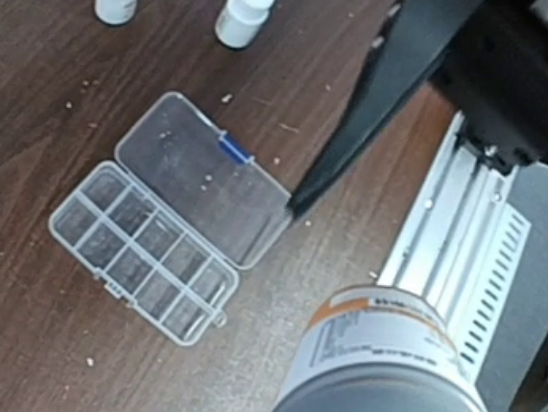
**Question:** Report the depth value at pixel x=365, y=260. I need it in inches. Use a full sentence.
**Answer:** From the viewpoint of this photo, pixel x=365, y=260 is 16.8 in away.

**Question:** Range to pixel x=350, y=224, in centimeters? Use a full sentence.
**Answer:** Pixel x=350, y=224 is at a depth of 43.2 cm.

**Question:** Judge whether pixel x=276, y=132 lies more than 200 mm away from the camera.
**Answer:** Yes

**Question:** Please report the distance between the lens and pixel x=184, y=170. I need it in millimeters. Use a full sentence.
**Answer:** The depth of pixel x=184, y=170 is 395 mm.

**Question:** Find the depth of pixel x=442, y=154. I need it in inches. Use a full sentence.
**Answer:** The depth of pixel x=442, y=154 is 19.0 in.

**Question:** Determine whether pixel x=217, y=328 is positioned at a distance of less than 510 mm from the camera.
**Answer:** Yes

